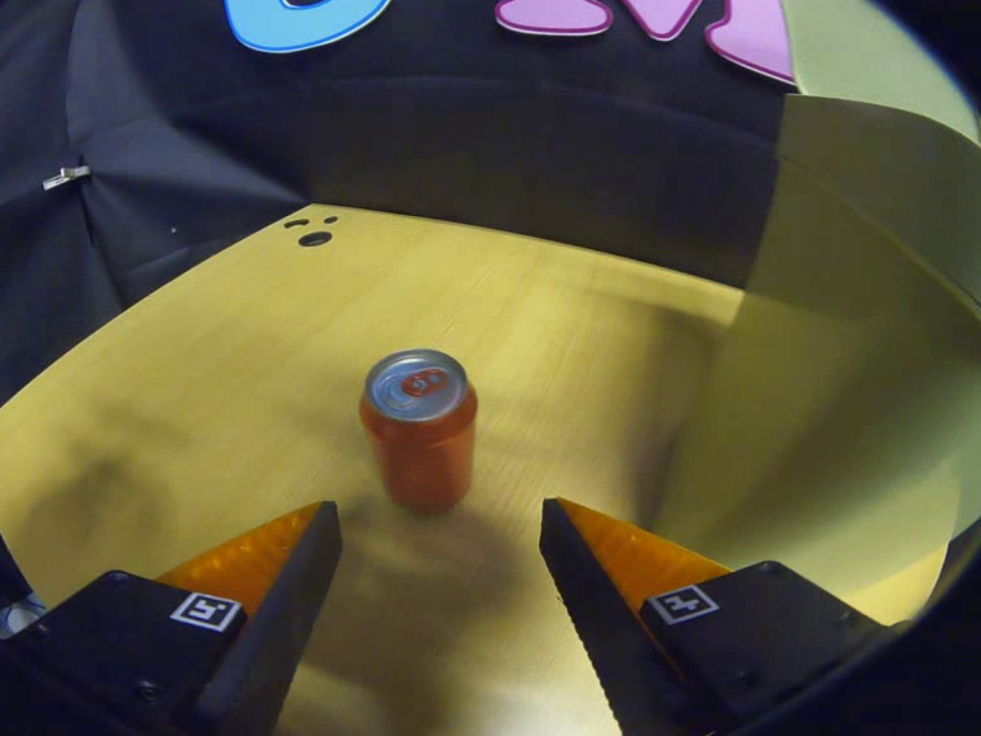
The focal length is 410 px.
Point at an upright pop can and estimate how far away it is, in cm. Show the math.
Pixel: (421, 429)
Endpoints: (367, 432), (474, 432)
Apparent span = 474 - 367 = 107 px
Actual span ~ 5.2 cm
Distance from the camera = focal length * actual span / apparent span = 410 * 5.2 / 107 = 19.9 cm
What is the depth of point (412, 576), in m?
0.220
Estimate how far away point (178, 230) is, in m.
0.763
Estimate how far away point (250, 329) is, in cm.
44.1
